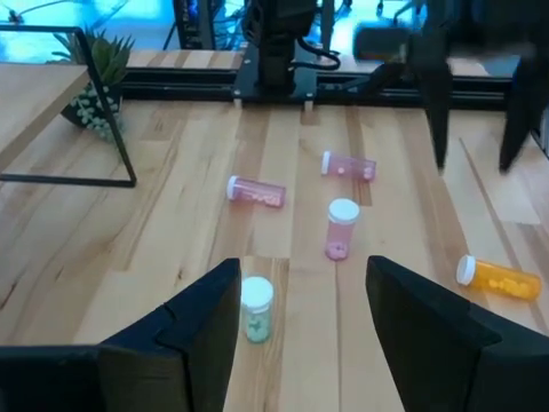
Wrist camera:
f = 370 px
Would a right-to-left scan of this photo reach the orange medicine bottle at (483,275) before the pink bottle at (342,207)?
Yes.
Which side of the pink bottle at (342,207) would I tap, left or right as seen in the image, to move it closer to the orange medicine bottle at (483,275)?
Left.
